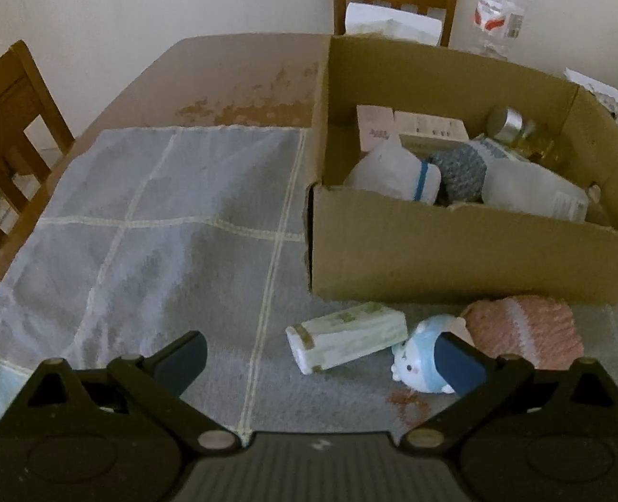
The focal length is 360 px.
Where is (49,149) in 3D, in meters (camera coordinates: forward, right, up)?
(1.509, -1.434, 0.552)

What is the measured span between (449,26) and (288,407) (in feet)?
3.67

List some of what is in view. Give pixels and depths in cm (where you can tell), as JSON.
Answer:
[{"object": "water bottle", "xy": [499, 12]}, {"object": "pale green carton", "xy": [349, 343], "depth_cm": 18.4}, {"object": "tissue box", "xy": [392, 24], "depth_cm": 38.5}, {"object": "blue-grey cloth", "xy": [158, 226], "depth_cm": 28.0}, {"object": "cardboard box", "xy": [468, 255], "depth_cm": 18.2}]

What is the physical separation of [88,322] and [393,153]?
0.879 ft

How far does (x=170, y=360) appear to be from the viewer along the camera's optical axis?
10.5 cm

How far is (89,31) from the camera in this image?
39.15 inches

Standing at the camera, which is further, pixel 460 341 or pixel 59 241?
pixel 59 241

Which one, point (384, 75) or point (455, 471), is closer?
point (455, 471)

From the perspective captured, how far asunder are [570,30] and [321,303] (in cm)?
131.7

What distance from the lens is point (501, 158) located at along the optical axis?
265mm

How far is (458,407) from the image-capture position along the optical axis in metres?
0.07

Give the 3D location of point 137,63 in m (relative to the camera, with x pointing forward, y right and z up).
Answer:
(1.136, -0.681, 0.733)

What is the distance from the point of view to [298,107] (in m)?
0.40

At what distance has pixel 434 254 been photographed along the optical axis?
18.5 cm

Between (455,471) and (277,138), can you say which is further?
(277,138)

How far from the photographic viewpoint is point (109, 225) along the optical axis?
284mm

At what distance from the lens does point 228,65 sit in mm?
482

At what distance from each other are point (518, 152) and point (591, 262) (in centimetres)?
17.5
